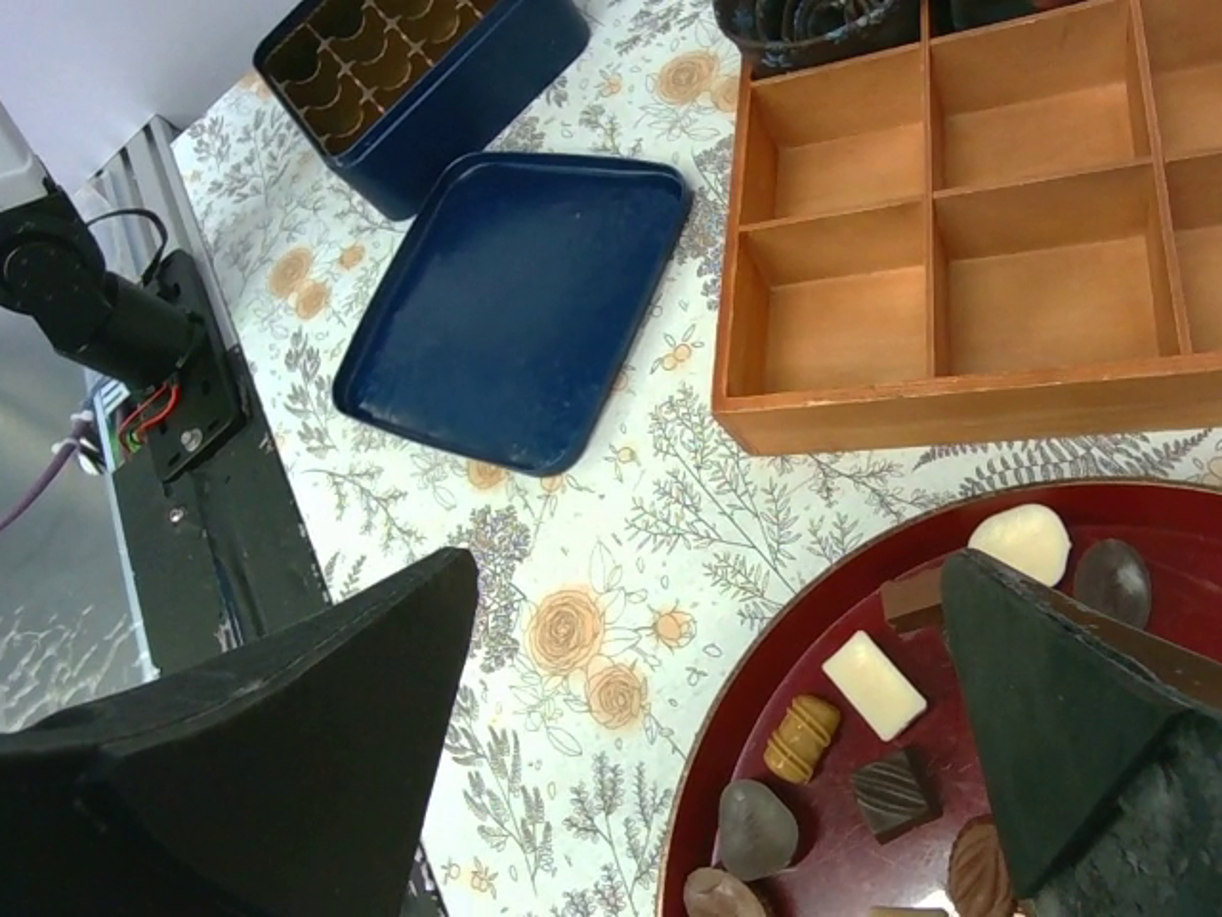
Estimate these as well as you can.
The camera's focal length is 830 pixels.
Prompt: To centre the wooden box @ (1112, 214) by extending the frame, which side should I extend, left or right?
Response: right

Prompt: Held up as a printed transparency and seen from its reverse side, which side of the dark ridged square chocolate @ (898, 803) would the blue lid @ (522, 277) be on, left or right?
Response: right

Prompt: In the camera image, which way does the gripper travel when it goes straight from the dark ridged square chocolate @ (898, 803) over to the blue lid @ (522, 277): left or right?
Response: left

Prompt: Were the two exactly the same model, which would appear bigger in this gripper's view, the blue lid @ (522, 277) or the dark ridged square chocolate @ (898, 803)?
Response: the dark ridged square chocolate

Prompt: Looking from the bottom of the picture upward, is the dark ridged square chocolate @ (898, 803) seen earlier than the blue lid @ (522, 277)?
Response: yes

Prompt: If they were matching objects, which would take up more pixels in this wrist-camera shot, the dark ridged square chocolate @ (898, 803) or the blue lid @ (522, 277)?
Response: the dark ridged square chocolate

